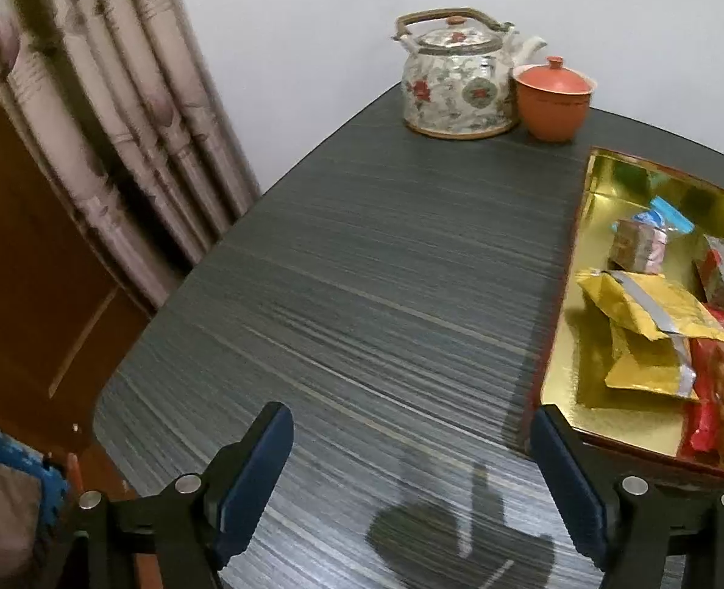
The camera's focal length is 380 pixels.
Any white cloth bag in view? Nope.
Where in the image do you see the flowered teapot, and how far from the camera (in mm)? (457, 76), 316 mm
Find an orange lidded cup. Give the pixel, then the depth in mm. (554, 97), 285 mm
